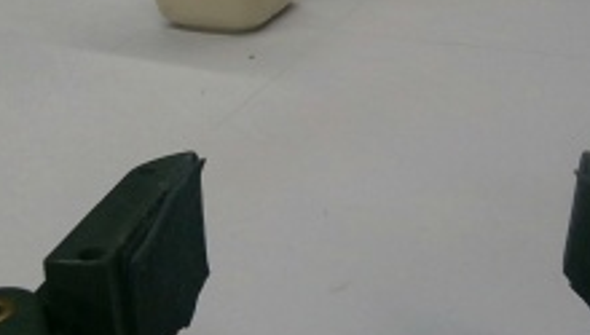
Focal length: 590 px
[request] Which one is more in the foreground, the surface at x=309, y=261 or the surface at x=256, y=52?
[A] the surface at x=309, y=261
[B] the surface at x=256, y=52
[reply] A
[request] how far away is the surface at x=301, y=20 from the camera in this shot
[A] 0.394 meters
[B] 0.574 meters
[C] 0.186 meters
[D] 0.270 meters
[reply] A
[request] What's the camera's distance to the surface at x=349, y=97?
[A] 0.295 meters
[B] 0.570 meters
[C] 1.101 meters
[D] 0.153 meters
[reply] A
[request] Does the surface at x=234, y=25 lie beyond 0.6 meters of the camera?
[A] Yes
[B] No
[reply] B
